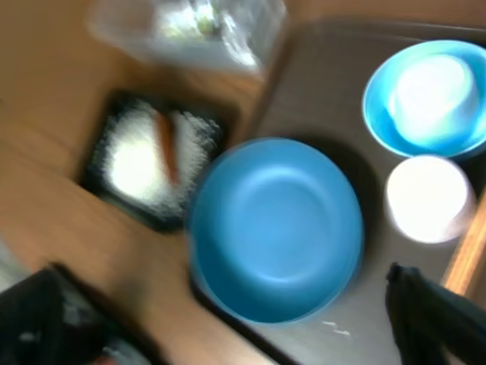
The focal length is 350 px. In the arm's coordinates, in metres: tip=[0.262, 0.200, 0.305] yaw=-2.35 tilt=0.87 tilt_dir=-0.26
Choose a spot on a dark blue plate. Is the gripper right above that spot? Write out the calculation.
Dark blue plate: pixel (276, 231)
Spot straight below the gripper: (377, 283)
Gap right in the image ~ -0.104 m
Gap up in the image ~ 0.059 m
Image right, in the arm's axes = (cos(yaw), sin(yaw)) = (cos(-2.35), sin(-2.35)) = (-0.703, -0.711)
Image up, in the arm's axes = (-sin(yaw), cos(yaw)) = (0.711, -0.703)
Move = gap right * image right + gap up * image up = -0.104 * (-0.703, -0.711) + 0.059 * (0.711, -0.703) = (0.115, 0.032) m
Target = tip + move = (0.262, 0.200) + (0.115, 0.032) = (0.377, 0.232) m
Distance to move = sqrt(0.115**2 + 0.032**2) = 0.119 m
Lined up (within 0.02 m)? 0.119 >= 0.02, so no
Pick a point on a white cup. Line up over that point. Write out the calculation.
White cup: pixel (427, 198)
Spot straight below the gripper: (377, 283)
Gap right in the image ~ 0.056 m
Gap up in the image ~ 0.065 m
Image right, in the arm's axes = (cos(yaw), sin(yaw)) = (cos(-2.35), sin(-2.35)) = (-0.703, -0.711)
Image up, in the arm's axes = (-sin(yaw), cos(yaw)) = (0.711, -0.703)
Move = gap right * image right + gap up * image up = 0.056 * (-0.703, -0.711) + 0.065 * (0.711, -0.703) = (0.007, -0.086) m
Target = tip + move = (0.262, 0.200) + (0.007, -0.086) = (0.269, 0.114) m
Distance to move = sqrt(0.007**2 + (-0.086)**2) = 0.086 m
Lined up to begin with (within 0.02 m)? 0.086 >= 0.02, so no
